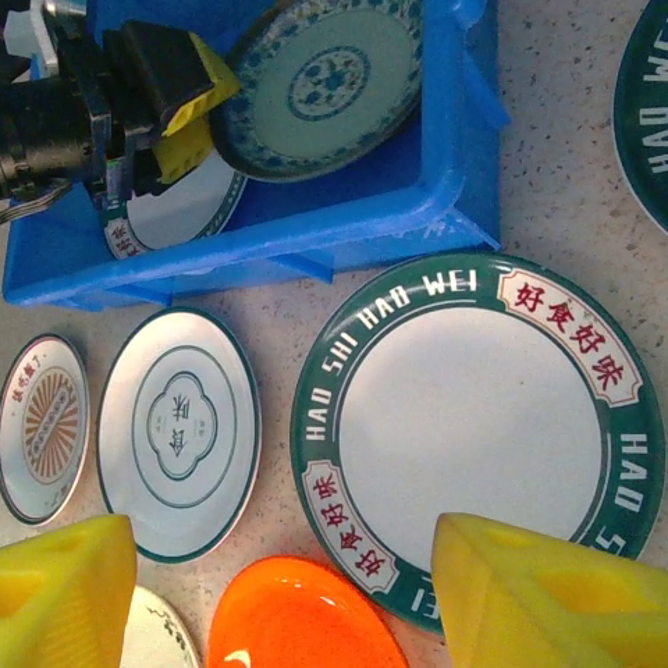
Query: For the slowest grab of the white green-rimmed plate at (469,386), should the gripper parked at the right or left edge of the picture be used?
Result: Left
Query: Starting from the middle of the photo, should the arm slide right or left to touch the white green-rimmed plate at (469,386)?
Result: Right
